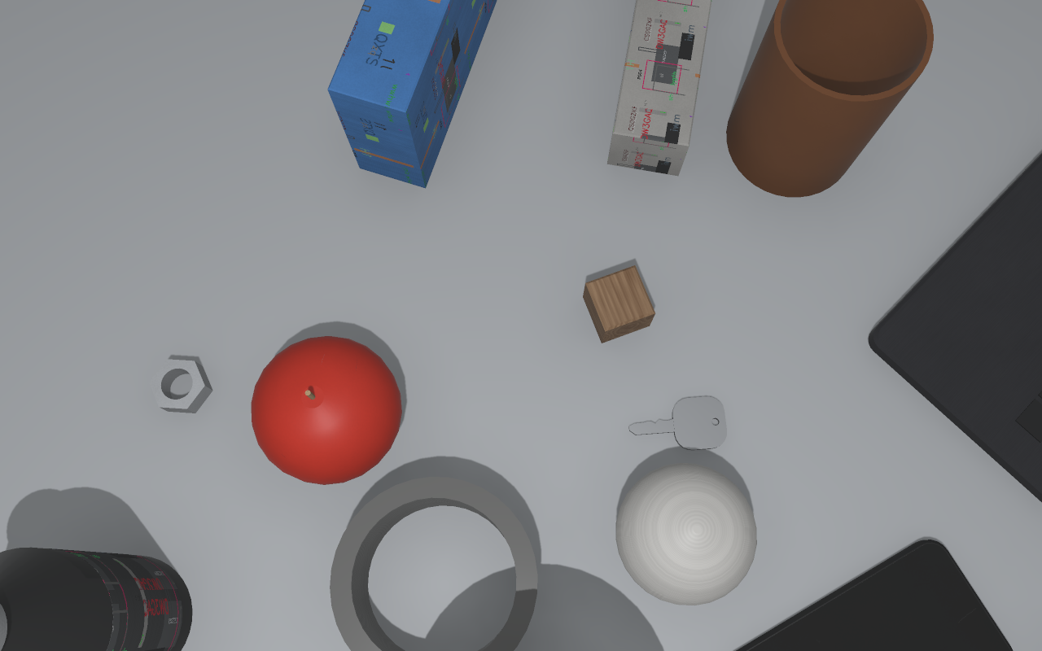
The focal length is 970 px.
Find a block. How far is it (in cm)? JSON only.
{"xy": [618, 303], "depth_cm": 49.9}
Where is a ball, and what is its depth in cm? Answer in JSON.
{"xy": [686, 534], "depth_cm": 43.2}
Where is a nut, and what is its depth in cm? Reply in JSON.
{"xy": [169, 376], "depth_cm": 51.2}
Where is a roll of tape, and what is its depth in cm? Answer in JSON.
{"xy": [381, 522], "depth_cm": 46.1}
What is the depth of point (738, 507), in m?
0.444
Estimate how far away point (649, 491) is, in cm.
44.9
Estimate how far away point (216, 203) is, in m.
0.546
